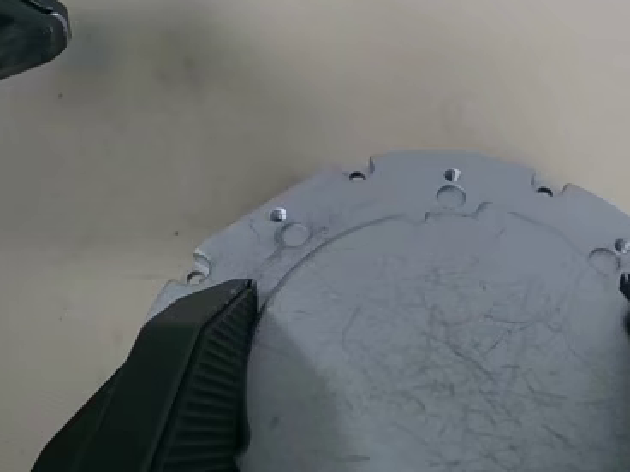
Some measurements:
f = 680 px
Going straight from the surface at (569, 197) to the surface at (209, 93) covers 8.1 cm.
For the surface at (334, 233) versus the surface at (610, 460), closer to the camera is the surface at (610, 460).
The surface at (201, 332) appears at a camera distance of 7.6 cm.
